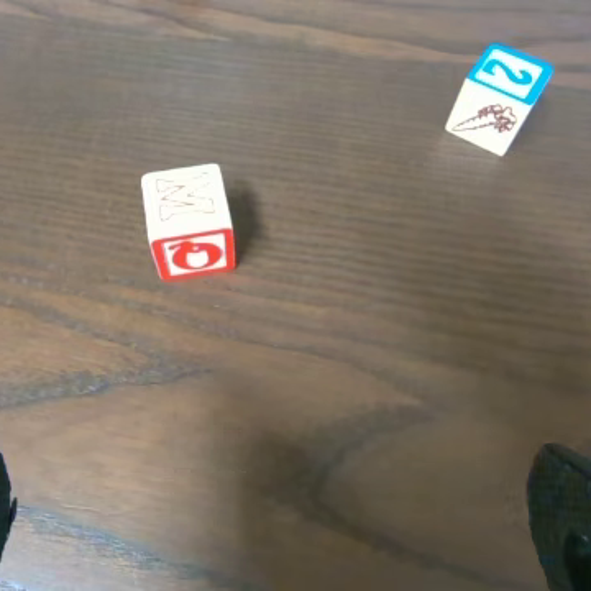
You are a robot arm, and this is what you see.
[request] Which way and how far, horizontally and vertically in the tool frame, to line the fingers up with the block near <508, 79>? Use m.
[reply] right 0.103 metres, up 0.061 metres
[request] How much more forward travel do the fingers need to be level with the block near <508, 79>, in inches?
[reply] 6.6 inches
